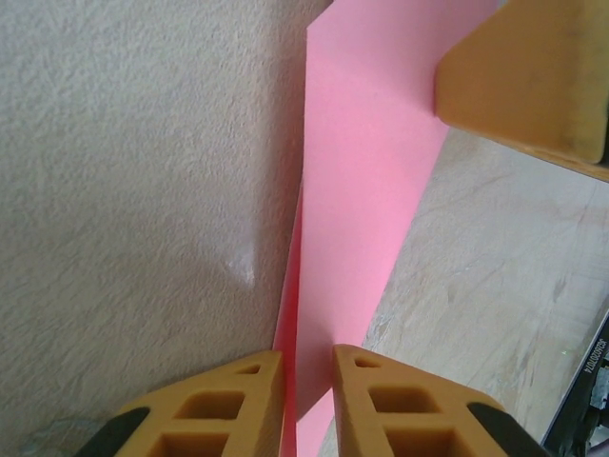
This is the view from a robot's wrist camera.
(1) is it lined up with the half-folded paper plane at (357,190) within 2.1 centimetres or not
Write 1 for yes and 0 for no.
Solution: 0
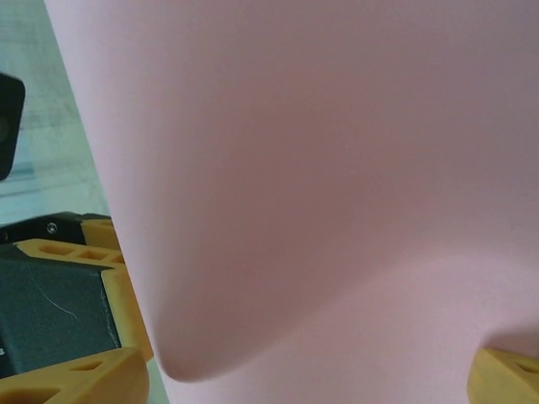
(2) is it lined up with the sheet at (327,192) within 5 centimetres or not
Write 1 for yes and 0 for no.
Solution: 1
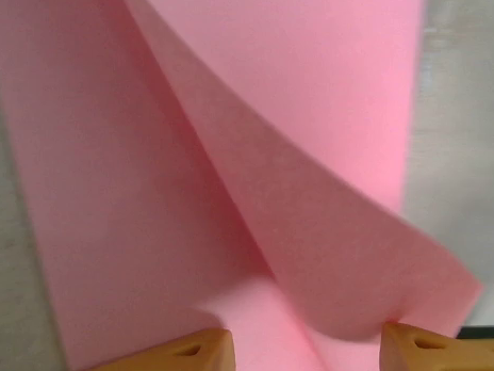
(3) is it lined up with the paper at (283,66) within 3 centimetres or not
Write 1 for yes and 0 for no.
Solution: 0
